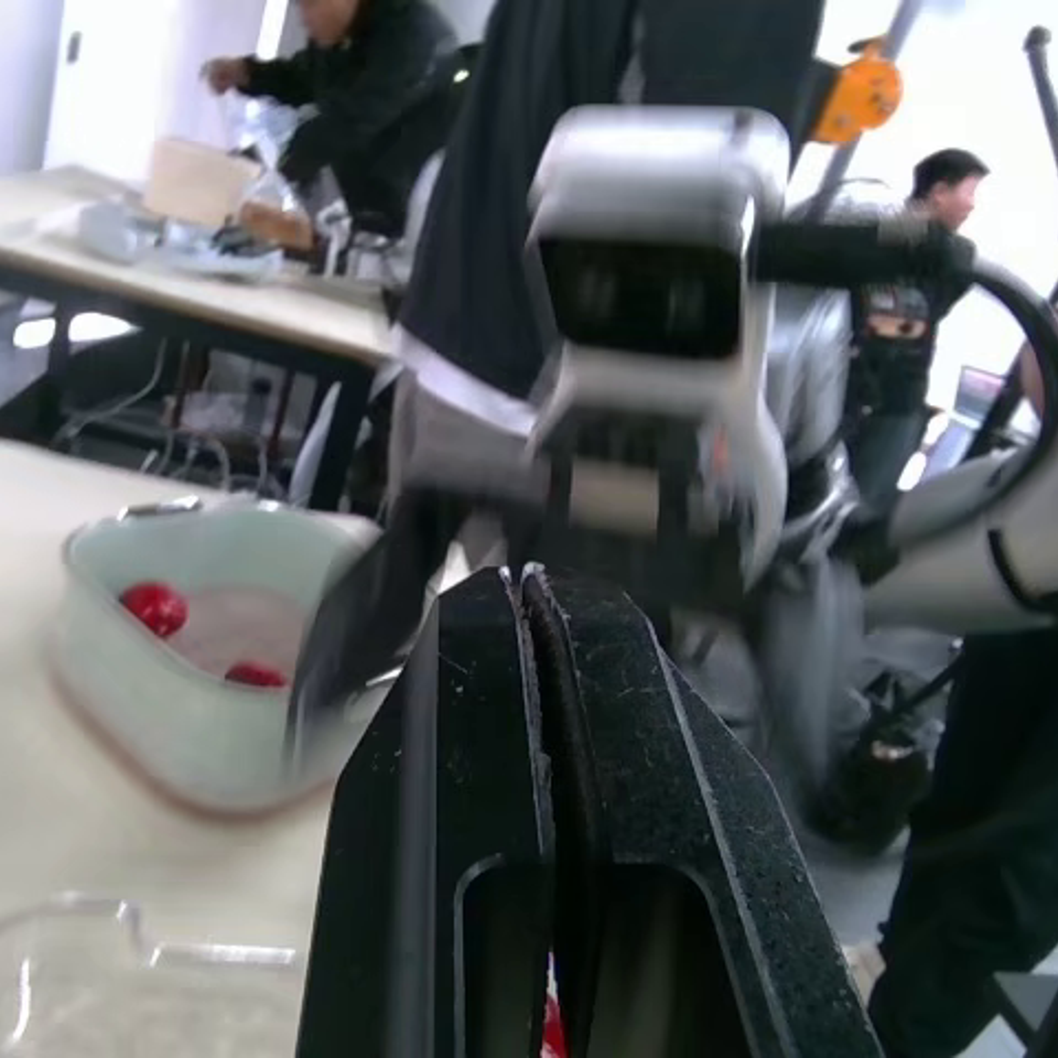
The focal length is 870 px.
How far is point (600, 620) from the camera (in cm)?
7.7
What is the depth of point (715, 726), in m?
0.067
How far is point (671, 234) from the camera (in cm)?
15.9
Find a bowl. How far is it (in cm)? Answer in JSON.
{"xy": [203, 737], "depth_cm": 34.3}
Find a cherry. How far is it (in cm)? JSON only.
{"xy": [155, 605], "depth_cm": 41.3}
